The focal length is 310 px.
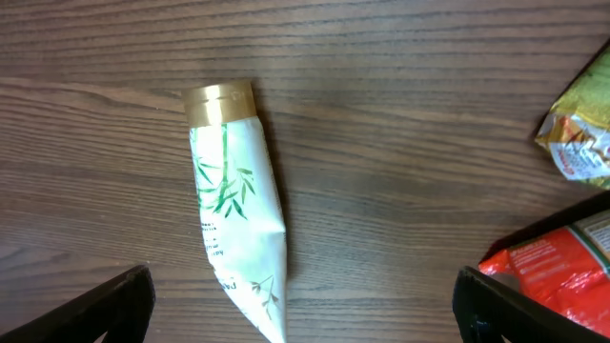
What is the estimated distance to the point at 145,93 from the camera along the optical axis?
9.68 inches

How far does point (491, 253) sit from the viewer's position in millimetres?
254

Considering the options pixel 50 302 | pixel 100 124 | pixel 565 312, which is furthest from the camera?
pixel 50 302

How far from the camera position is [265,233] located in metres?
0.23

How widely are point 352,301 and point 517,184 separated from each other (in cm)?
16.9

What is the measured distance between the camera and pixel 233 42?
0.23 m

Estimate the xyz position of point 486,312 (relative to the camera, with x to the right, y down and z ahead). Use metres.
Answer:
(0.047, 0.036, 0.078)

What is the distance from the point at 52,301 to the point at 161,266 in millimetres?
140

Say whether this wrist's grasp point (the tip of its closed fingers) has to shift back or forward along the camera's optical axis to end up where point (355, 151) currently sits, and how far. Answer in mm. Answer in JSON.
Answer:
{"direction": "forward", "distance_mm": 147}

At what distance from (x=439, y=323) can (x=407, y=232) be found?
98mm

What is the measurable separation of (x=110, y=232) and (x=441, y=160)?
0.985ft

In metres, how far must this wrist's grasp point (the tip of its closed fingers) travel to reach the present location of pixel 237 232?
0.13

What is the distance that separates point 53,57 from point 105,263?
190 mm

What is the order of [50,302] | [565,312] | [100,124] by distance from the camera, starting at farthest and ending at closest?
[50,302] > [100,124] > [565,312]

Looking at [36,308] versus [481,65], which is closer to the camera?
[481,65]

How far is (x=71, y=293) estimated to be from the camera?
12.50 inches

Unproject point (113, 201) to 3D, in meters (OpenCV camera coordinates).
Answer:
(-0.171, 0.028, 0.279)

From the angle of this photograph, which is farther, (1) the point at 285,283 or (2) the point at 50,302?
(2) the point at 50,302

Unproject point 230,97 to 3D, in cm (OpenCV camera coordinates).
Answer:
(-4.8, -4.8, 20.4)

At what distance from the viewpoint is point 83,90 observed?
251 mm

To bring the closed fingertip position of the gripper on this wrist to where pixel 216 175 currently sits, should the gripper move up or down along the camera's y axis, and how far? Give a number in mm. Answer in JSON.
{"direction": "up", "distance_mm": 31}

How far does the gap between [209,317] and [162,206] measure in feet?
0.41

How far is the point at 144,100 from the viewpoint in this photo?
24.8 cm

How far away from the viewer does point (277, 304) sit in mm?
234

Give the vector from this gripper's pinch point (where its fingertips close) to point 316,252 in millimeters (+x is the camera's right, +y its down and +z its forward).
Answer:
(13, 38, 177)

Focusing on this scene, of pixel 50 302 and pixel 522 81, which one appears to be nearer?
pixel 522 81

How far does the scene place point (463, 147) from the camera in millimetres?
232
